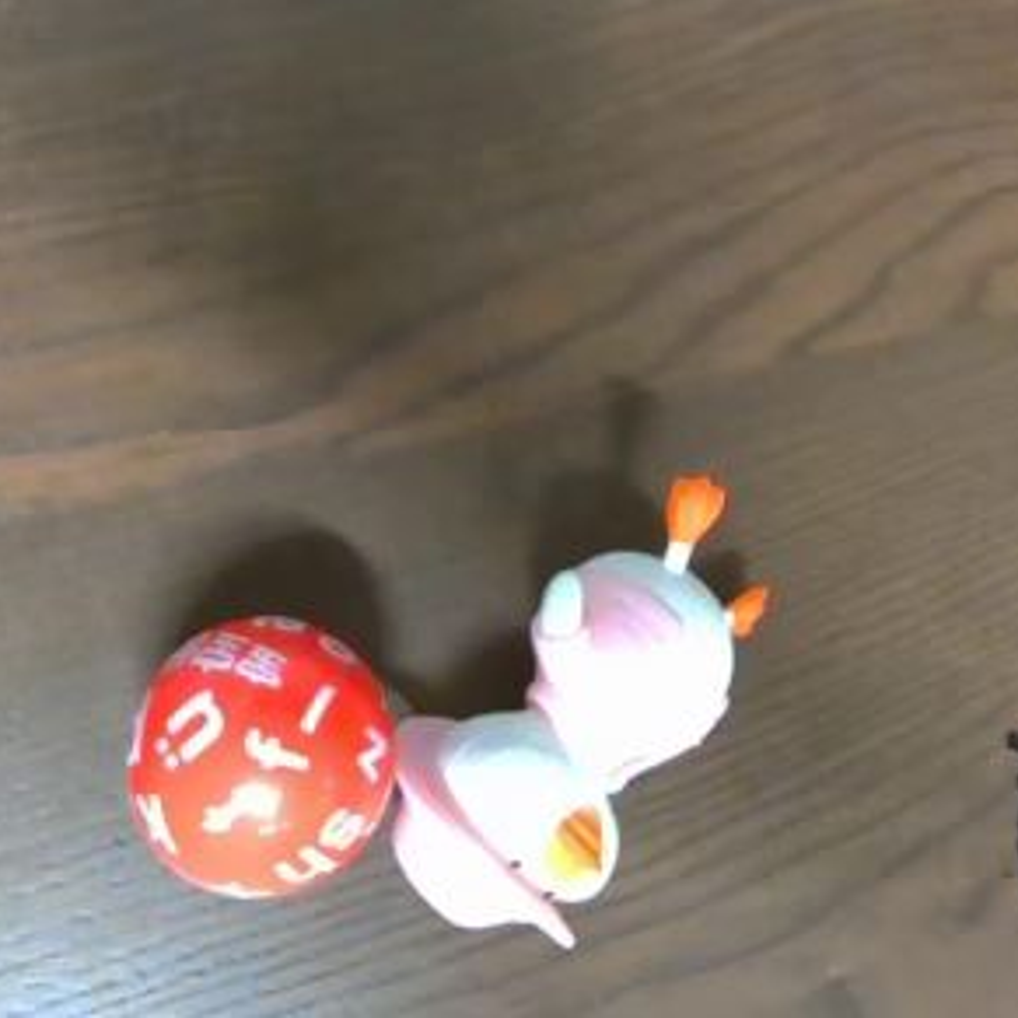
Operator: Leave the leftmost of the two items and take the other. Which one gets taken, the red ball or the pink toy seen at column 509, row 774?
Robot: the pink toy
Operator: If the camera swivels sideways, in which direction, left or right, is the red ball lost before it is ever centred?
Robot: right
